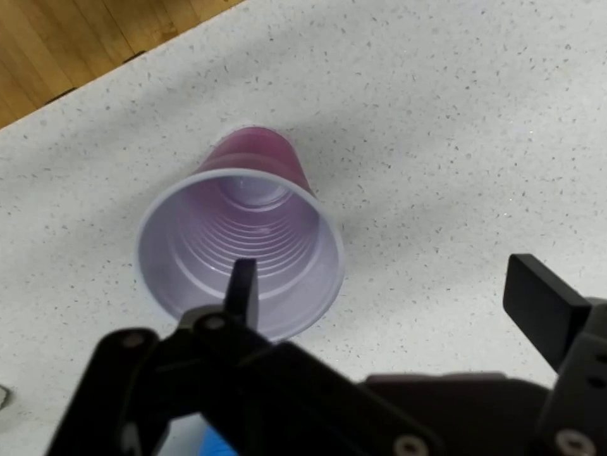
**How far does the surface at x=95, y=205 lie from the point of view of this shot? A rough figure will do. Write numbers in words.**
Three hundred fifteen millimetres

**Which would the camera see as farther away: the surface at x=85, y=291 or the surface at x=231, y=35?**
The surface at x=85, y=291

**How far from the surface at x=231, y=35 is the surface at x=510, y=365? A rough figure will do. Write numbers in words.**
Three hundred forty-five millimetres

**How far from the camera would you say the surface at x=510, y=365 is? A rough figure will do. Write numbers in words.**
Four hundred two millimetres

